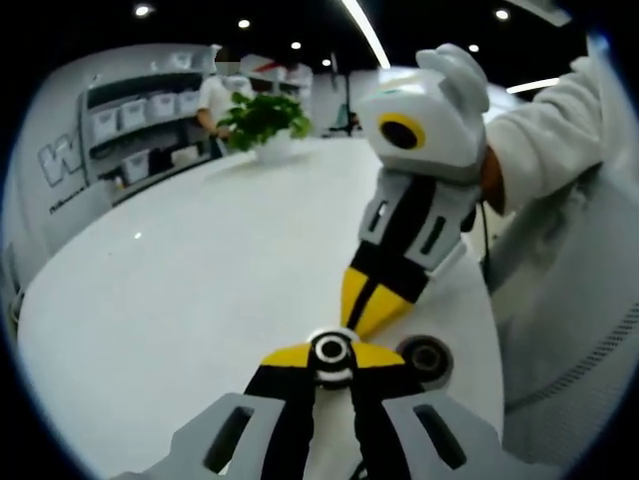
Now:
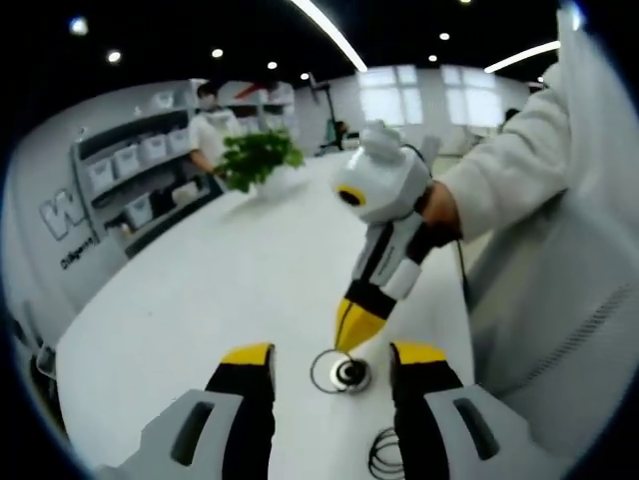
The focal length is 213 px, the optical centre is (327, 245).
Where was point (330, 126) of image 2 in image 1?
[344, 112]
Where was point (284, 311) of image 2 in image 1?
[256, 265]
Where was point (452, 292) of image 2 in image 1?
[471, 274]
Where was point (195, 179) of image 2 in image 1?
[197, 144]
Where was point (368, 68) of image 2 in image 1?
[391, 66]
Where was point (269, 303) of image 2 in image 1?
[241, 254]
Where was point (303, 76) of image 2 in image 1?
[324, 62]
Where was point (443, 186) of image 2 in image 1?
moved
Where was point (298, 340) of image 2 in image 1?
[266, 302]
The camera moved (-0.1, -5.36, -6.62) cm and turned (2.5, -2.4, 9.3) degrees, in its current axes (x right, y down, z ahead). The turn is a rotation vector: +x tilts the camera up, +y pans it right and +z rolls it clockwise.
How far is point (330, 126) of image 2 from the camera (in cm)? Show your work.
Same point in image 1: (344, 112)
Lens distortion: too large to triangulate
Depth ≈ 187.9 cm
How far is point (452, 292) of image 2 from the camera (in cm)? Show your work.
Same point in image 1: (471, 274)
Lens distortion: too large to triangulate
Depth ≈ 26.3 cm
